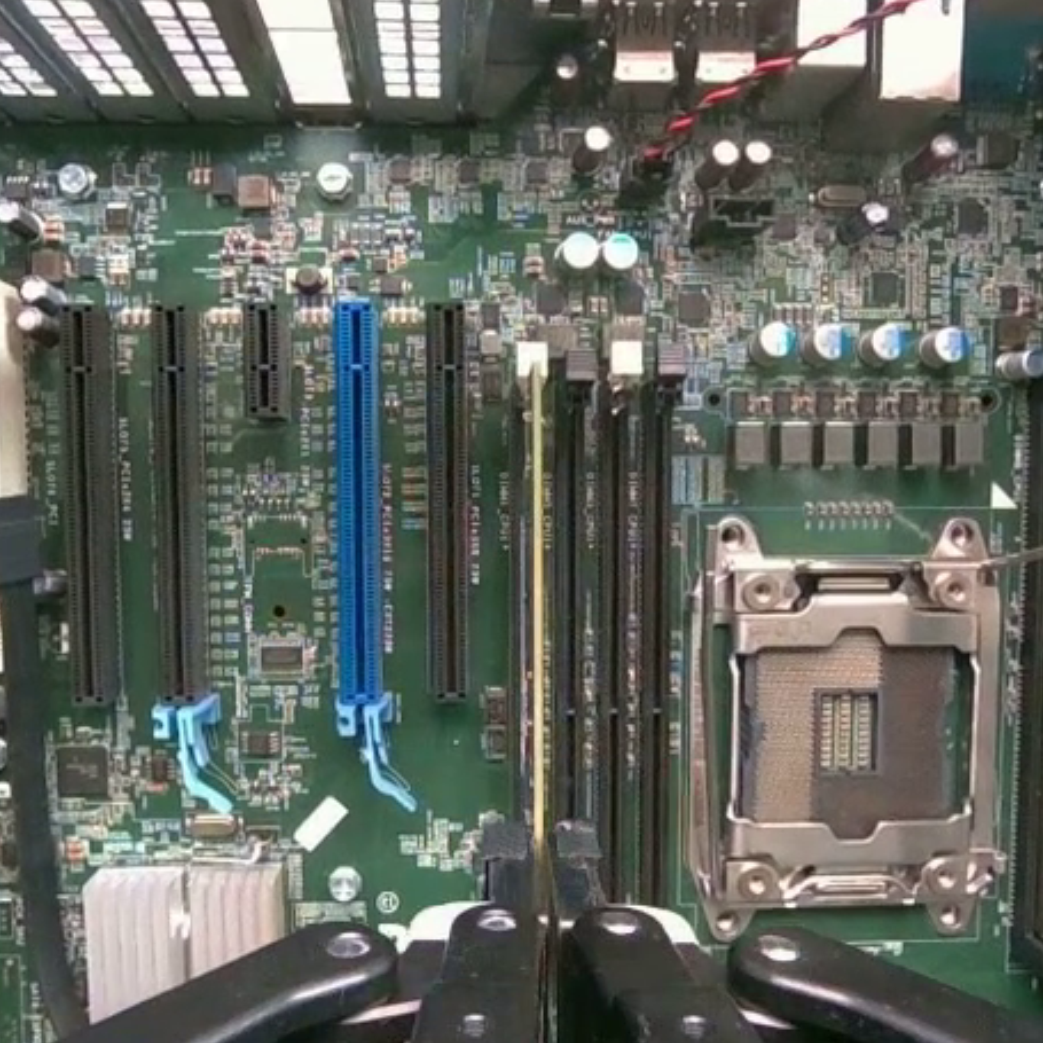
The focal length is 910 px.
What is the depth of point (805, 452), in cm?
20.9
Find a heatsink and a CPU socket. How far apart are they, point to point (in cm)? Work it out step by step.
Heatsink: pixel (166, 927), depth ≈ 20.6 cm
CPU socket: pixel (842, 688), depth ≈ 21.5 cm
Gap in the image plane ≈ 16.7 cm
Depth gap = 21.5 − 20.6 = 0.9 cm
Distance = √(gap in the image plane² + depth gap²) = √(16.7² + 0.9²) = 16.7 cm
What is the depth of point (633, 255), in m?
0.203
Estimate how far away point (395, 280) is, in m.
0.208
